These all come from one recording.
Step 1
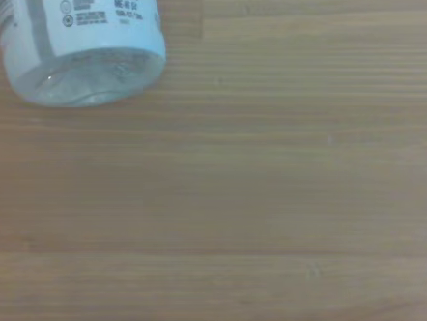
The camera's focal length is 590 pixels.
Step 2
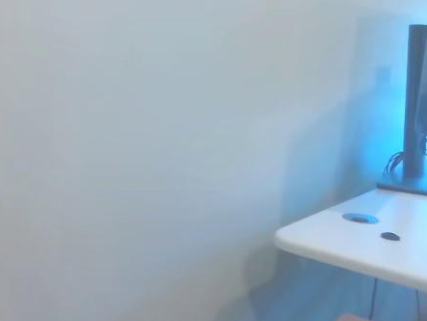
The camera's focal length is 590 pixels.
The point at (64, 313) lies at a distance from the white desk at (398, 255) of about 517 mm.
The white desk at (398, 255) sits 944 mm from the camera.
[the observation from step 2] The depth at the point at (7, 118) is 624 mm.
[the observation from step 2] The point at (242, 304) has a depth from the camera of 1111 mm.
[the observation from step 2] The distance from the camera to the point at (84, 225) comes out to 744 mm.
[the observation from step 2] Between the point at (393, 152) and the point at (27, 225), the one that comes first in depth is the point at (27, 225).
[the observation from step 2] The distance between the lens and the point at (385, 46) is 1452 mm.
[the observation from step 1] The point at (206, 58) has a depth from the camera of 256 mm.
